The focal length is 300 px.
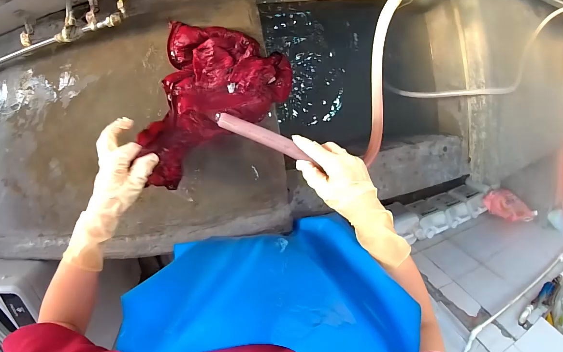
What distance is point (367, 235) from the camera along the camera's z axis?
1.321ft

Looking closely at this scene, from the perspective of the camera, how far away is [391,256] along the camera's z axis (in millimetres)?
388

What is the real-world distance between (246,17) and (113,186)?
0.435m

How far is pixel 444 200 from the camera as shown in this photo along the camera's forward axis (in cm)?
159.0

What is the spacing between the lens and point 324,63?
79.2cm

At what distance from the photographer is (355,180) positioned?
397 millimetres

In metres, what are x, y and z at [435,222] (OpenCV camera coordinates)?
(0.829, 0.269, 1.428)

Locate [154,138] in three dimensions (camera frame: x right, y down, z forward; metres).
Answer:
(-0.188, -0.053, 0.411)

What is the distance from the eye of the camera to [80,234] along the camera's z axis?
1.122 ft

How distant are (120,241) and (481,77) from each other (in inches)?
42.55

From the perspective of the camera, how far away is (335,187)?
40.9 centimetres

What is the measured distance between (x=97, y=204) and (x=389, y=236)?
0.405 meters

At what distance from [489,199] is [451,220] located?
33.8 cm

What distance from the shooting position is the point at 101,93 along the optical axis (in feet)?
1.732

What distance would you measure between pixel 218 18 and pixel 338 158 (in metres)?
0.390

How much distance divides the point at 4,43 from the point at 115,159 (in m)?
0.515

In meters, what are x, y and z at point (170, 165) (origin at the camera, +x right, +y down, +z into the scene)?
(-0.175, -0.015, 0.452)

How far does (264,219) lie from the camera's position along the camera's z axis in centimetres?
66.9

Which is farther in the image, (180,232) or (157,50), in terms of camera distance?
(180,232)
